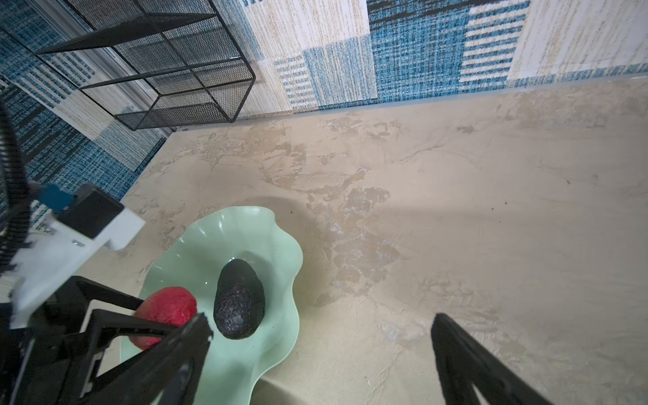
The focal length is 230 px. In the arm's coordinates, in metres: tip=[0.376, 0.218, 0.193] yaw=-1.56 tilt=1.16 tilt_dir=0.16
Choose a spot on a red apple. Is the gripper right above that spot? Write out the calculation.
Red apple: pixel (169, 307)
Going straight down, the gripper lands at: (376, 365)
Offset right in the image ≈ -0.195 m
Offset up in the image ≈ 0.046 m
Image right, in the arm's axes = (cos(yaw), sin(yaw)) = (cos(-1.56), sin(-1.56)) = (0.011, -1.000)
Image up, in the arm's axes = (-sin(yaw), cos(yaw)) = (1.000, 0.011)
Move = offset right × image right + offset up × image up = -0.195 × (0.011, -1.000) + 0.046 × (1.000, 0.011) = (0.044, 0.196) m
New position = tip + move = (0.376, 0.218) + (0.044, 0.196) = (0.420, 0.414) m
Length of the move = √(0.044² + 0.196²) = 0.201 m
Lined up (within 0.02 m)? 0.201 ≥ 0.02, so no
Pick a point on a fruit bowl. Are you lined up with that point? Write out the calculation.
Fruit bowl: pixel (239, 232)
Going straight down, the gripper lands at: (376, 365)
Offset right in the image ≈ -0.165 m
Offset up in the image ≈ 0.149 m
Image right, in the arm's axes = (cos(yaw), sin(yaw)) = (cos(-1.56), sin(-1.56)) = (0.011, -1.000)
Image up, in the arm's axes = (-sin(yaw), cos(yaw)) = (1.000, 0.011)
Move = offset right × image right + offset up × image up = -0.165 × (0.011, -1.000) + 0.149 × (1.000, 0.011) = (0.147, 0.167) m
New position = tip + move = (0.376, 0.218) + (0.147, 0.167) = (0.523, 0.385) m
Length of the move = √(0.147² + 0.167²) = 0.222 m
Lined up (within 0.02 m)? 0.222 ≥ 0.02, so no
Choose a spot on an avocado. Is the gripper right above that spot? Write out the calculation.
Avocado: pixel (239, 304)
Going straight down, the gripper lands at: (376, 365)
Offset right in the image ≈ -0.131 m
Offset up in the image ≈ 0.050 m
Image right, in the arm's axes = (cos(yaw), sin(yaw)) = (cos(-1.56), sin(-1.56)) = (0.011, -1.000)
Image up, in the arm's axes = (-sin(yaw), cos(yaw)) = (1.000, 0.011)
Move = offset right × image right + offset up × image up = -0.131 × (0.011, -1.000) + 0.050 × (1.000, 0.011) = (0.049, 0.132) m
New position = tip + move = (0.376, 0.218) + (0.049, 0.132) = (0.425, 0.350) m
Length of the move = √(0.049² + 0.132²) = 0.141 m
Lined up (within 0.02 m)? 0.141 ≥ 0.02, so no
